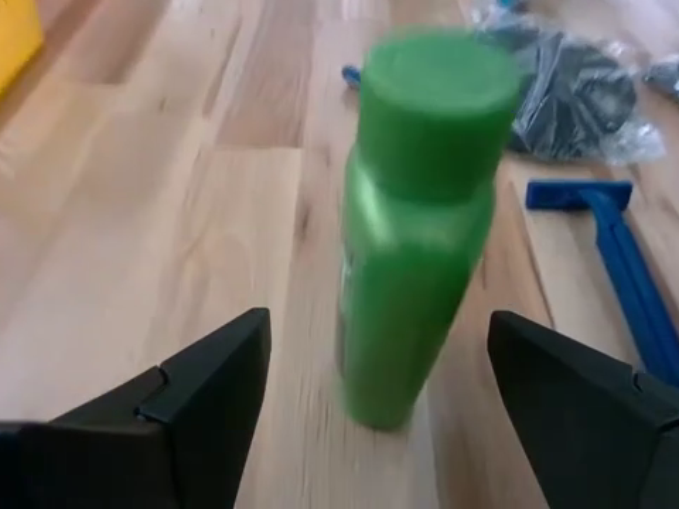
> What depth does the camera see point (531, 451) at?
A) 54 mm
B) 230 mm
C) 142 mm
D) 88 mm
D
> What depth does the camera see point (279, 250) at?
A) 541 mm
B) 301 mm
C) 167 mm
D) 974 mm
C
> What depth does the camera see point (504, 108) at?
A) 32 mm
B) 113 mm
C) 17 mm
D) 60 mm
D
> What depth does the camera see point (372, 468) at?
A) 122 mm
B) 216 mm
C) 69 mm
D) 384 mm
A
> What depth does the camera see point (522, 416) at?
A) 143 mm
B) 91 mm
B
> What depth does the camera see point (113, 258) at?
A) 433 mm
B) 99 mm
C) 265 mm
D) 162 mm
D
